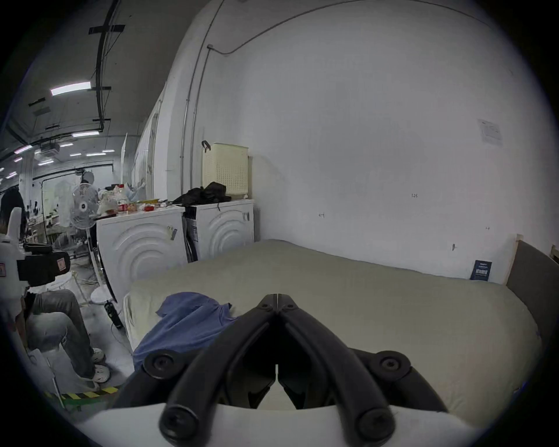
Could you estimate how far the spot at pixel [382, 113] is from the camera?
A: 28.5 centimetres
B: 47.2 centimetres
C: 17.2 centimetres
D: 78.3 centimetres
D
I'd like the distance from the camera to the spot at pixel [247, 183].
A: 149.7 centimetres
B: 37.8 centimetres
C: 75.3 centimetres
A
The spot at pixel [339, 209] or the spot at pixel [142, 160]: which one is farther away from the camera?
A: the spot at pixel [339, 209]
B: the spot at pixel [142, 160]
B
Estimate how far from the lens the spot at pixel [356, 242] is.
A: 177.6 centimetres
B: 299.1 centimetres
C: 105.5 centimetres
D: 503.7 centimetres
C
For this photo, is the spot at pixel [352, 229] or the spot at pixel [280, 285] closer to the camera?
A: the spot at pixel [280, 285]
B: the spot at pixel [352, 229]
A
